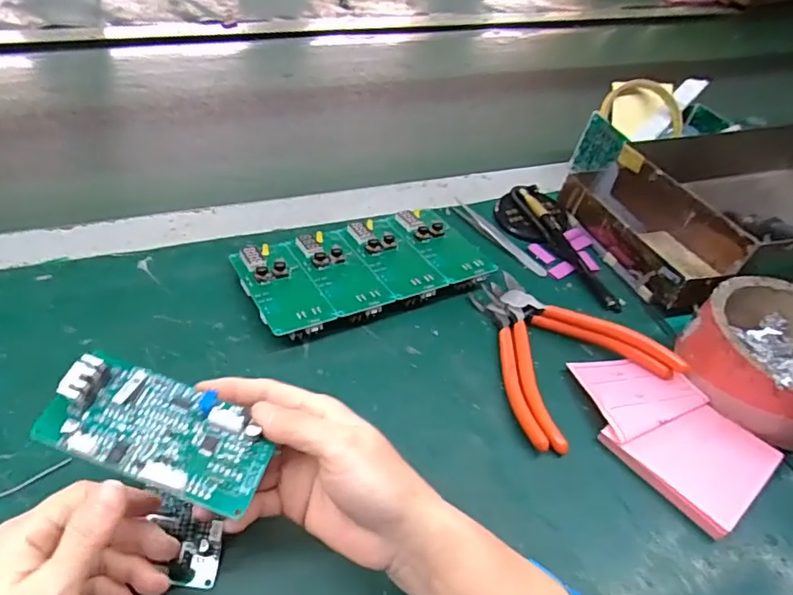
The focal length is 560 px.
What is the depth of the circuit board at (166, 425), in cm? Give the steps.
Edges: (56, 389), (264, 474)
Physical size parallel to the image plane ≈ 10.5 cm
Size in pixels = √((264 − 56)² + (474 − 389)²) = 225 px
Distance from the camera = focal length × physical size / size in pixels = 560 × 10.5 / 225 = 26.1 cm
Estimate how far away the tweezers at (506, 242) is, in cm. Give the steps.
Edges: (455, 205), (547, 276)
Physical size parallel to the image plane ≈ 10.7 cm
Size in pixels = √((547 − 455)² + (276 − 205)²) = 116 px
Distance from the camera = focal length × physical size / size in pixels = 560 × 10.7 / 116 = 51.7 cm
